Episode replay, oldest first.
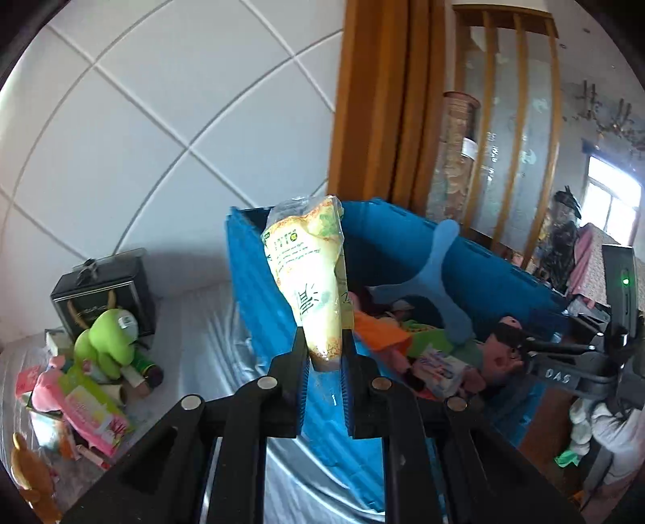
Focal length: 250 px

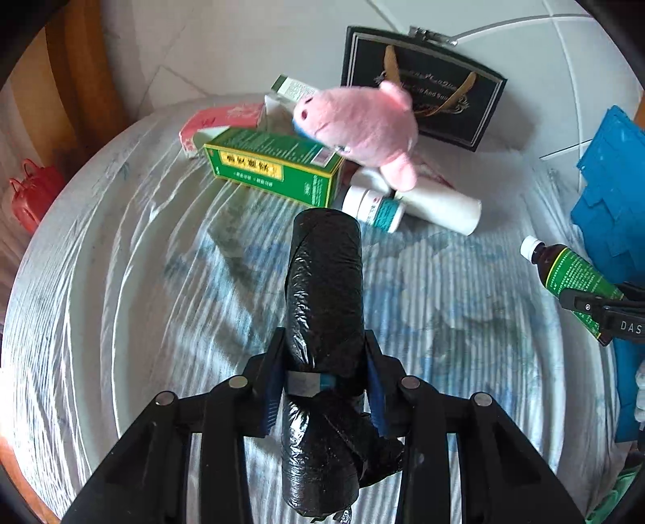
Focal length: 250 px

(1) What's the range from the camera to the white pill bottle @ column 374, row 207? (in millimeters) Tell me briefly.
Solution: About 258 millimeters from the camera.
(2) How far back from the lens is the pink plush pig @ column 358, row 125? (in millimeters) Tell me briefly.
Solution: Close to 188 millimeters.
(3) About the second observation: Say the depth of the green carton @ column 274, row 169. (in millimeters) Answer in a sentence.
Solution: That's 252 millimeters.
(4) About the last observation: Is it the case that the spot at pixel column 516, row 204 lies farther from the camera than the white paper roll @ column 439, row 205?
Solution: yes
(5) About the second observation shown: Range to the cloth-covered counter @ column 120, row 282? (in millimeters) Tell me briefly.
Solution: Somewhere near 216 millimeters.
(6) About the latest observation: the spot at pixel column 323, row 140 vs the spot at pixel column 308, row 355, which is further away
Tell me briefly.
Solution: Farther: the spot at pixel column 323, row 140
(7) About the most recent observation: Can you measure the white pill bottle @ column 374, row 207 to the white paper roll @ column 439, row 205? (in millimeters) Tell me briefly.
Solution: Estimated: 79 millimeters.
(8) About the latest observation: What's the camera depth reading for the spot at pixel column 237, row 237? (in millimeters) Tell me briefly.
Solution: Estimated at 252 millimeters.
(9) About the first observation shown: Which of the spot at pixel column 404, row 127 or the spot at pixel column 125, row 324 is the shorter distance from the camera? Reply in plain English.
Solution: The spot at pixel column 125, row 324, by the look of it.
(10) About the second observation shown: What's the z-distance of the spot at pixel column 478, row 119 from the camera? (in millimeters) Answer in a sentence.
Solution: The camera is 327 millimeters from the spot at pixel column 478, row 119.
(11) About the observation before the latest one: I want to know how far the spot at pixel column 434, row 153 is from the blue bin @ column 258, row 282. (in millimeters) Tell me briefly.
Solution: Somewhere around 918 millimeters.
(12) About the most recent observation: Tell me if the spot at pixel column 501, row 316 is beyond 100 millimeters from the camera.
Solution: yes
